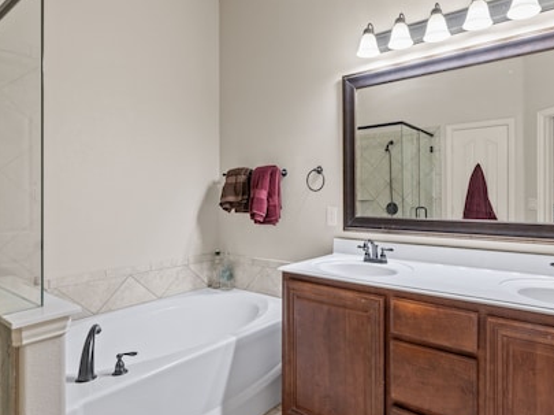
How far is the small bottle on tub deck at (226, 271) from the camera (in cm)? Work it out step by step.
Opposite edges: (227, 254), (227, 289)
True size ≈ 26.1 cm
Size in the image = 289 − 254 = 35 px
Focal length ≈ 370 px
Depth = focal length × true size ÷ size in the image = 370 × 26.1 ÷ 35 = 275.9 cm
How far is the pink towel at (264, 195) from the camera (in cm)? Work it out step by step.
Opposite edges: (266, 165), (264, 224)
True size ≈ 39.5 cm
Size in the image = √((266 − 264)² + (224 − 165)²) = 59 px
Depth = focal length × true size ÷ size in the image = 370 × 39.5 ÷ 59 = 247.7 cm
